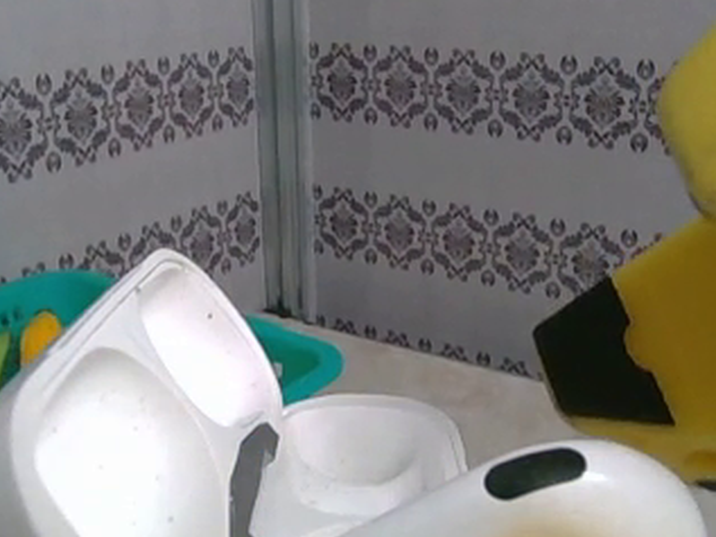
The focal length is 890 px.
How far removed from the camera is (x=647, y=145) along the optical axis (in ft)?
2.217

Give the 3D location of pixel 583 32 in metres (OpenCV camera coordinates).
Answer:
(0.171, -0.179, 0.676)

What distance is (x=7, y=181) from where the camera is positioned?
2.002 feet

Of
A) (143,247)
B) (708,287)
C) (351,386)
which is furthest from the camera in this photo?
(143,247)

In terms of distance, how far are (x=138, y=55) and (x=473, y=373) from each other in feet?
1.184

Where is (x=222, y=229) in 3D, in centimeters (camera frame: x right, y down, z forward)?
(-12.4, -3.6, 81.3)

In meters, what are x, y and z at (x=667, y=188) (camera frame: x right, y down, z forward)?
(0.236, -0.061, 0.676)

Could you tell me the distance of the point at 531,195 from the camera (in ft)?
2.417

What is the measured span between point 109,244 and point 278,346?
0.249 metres

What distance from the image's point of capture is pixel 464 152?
29.88 inches

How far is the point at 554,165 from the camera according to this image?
720 millimetres

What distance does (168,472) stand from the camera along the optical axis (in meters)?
0.067

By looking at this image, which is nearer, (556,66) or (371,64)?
(556,66)

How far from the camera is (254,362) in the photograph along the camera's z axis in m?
0.098

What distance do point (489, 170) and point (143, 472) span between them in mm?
704

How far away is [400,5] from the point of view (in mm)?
750

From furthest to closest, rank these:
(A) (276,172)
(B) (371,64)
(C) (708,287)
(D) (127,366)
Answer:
1. (A) (276,172)
2. (B) (371,64)
3. (C) (708,287)
4. (D) (127,366)

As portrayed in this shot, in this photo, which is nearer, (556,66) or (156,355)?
(156,355)

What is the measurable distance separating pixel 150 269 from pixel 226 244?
742 millimetres

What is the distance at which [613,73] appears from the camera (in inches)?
26.49

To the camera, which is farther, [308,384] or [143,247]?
[143,247]

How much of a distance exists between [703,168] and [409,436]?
0.043 metres

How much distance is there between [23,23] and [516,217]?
40.8 cm
